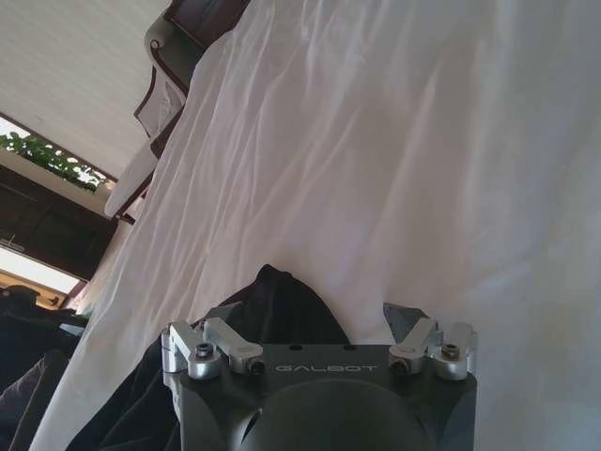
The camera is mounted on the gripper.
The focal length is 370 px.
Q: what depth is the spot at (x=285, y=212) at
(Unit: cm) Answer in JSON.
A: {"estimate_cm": 35.1}
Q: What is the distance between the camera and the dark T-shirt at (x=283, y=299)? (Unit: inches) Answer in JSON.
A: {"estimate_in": 10.6}
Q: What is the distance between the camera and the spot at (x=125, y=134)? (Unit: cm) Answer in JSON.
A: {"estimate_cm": 378.0}
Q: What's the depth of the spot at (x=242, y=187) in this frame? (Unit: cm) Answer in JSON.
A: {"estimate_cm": 46.3}
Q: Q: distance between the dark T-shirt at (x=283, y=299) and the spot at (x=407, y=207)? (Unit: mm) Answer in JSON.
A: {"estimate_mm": 109}
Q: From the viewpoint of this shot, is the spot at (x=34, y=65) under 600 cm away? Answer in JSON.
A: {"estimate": true}
